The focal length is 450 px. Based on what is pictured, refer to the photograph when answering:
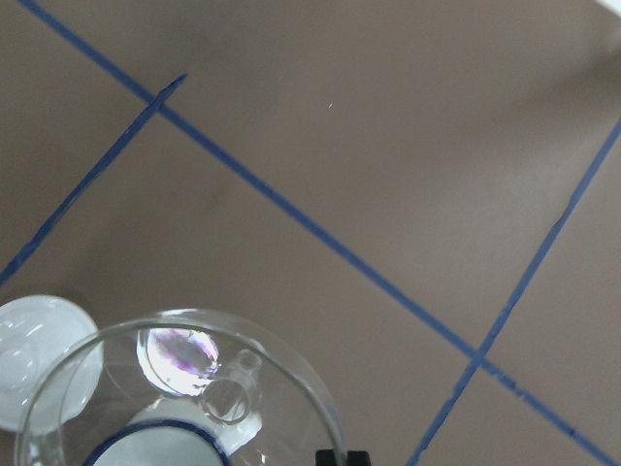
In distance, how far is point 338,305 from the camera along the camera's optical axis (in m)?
0.431

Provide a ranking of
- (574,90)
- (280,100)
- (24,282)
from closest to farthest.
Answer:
1. (24,282)
2. (280,100)
3. (574,90)

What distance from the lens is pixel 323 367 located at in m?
0.422

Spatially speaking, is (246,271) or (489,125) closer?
(246,271)

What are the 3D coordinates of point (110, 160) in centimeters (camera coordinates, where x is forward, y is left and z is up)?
(41.3, 18.4, 6.8)

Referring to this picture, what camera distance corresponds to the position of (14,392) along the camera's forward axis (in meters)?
0.377

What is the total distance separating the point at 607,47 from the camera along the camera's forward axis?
510mm

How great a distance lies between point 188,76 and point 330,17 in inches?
6.22

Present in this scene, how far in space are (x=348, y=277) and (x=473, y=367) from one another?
0.508 ft

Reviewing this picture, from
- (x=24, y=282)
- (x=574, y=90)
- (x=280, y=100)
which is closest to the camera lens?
(x=24, y=282)

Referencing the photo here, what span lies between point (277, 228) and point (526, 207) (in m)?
0.263

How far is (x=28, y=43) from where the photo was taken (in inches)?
16.34

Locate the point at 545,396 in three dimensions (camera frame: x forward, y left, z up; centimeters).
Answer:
(45.4, -23.8, -16.4)

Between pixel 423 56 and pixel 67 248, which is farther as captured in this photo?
pixel 423 56

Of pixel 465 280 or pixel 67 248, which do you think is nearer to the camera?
pixel 67 248

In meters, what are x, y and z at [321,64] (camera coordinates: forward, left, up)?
(0.457, -0.011, 0.173)

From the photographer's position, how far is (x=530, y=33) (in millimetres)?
498

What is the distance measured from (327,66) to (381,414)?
1.137ft

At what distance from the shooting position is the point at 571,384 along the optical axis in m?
0.460

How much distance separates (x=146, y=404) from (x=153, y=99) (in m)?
0.311

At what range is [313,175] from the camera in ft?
1.451

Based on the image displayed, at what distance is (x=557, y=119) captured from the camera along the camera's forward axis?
0.492 meters

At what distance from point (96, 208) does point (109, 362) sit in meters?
0.240
